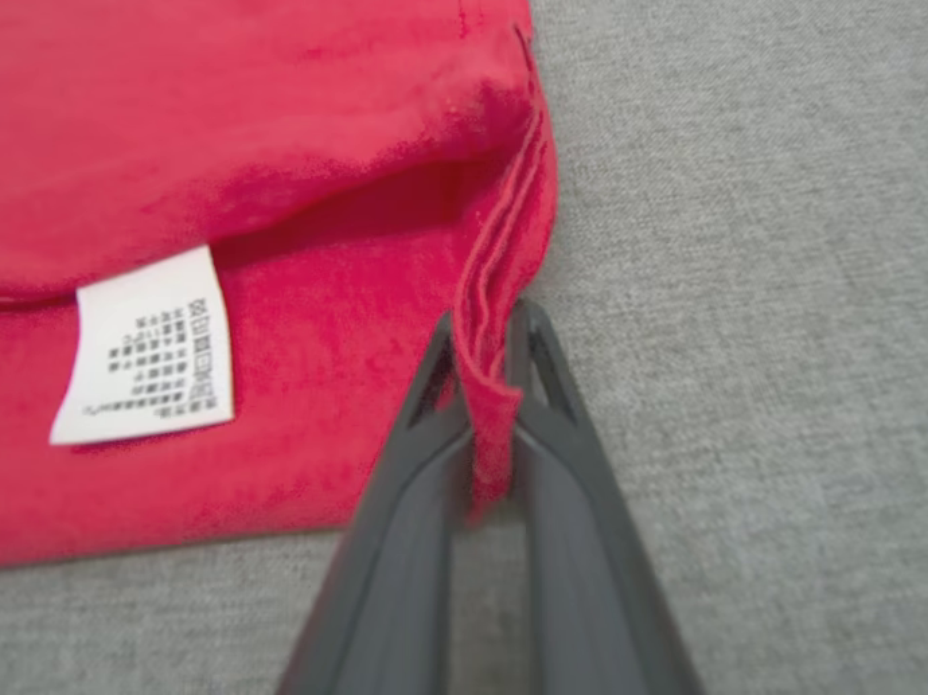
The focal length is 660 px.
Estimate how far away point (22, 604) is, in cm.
9.3
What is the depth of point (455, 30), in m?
0.155
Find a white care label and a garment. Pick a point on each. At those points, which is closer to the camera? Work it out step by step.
White care label: pixel (151, 377), depth ≈ 10.6 cm
Garment: pixel (229, 78), depth ≈ 15.6 cm
Comparison: 10.6 < 15.6
Closer to the camera: white care label
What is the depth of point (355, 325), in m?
0.109
